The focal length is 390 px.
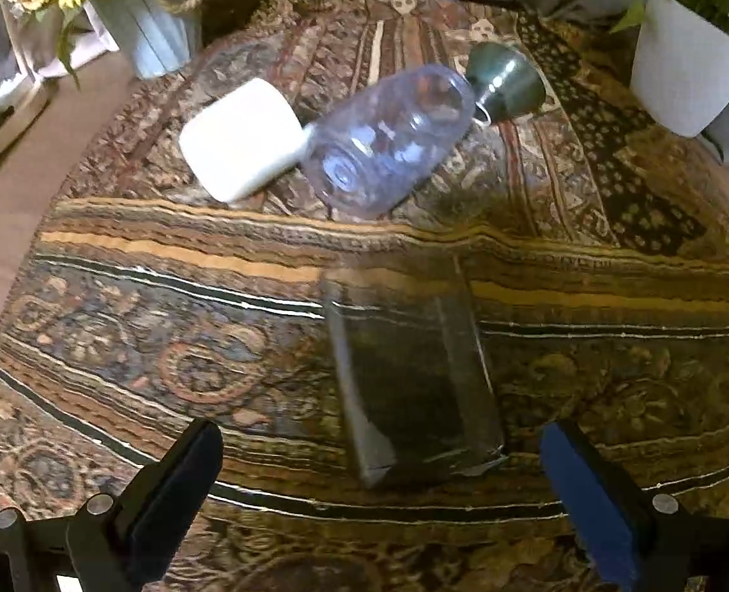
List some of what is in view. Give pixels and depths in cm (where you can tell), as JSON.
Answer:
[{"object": "patterned cloth", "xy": [611, 363], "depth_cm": 19.4}, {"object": "clear glass cup", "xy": [413, 369]}]

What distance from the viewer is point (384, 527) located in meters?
0.158

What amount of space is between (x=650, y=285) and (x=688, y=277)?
0.047 meters

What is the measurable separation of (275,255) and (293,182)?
0.061 m

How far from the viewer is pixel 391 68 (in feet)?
1.131

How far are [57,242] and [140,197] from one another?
8.6 centimetres

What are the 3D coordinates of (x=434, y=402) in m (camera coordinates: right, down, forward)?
(0.035, 0.053, 0.188)

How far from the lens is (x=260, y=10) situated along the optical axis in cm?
43.4

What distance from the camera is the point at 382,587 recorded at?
14.3 cm

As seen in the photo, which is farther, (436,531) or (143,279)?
(143,279)

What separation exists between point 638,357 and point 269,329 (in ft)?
0.718

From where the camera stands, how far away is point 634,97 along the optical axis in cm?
33.1

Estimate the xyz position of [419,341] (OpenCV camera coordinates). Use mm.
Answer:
(29, 24, 204)

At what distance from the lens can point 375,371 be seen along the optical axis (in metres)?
0.196

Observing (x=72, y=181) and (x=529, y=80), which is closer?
(x=529, y=80)

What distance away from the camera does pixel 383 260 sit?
22.8 centimetres

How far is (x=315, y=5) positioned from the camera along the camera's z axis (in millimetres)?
436

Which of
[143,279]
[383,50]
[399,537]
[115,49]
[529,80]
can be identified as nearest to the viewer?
[399,537]
